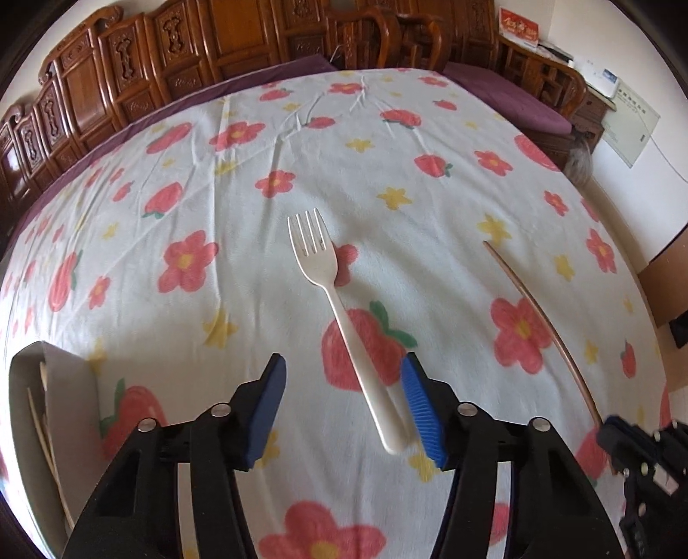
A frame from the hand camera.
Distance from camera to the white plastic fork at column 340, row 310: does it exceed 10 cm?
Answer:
yes
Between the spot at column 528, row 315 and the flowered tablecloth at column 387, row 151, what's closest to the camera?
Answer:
spot at column 528, row 315
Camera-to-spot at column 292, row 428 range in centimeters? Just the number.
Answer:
12.5
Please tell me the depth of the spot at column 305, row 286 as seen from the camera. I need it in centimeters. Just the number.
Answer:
16.2
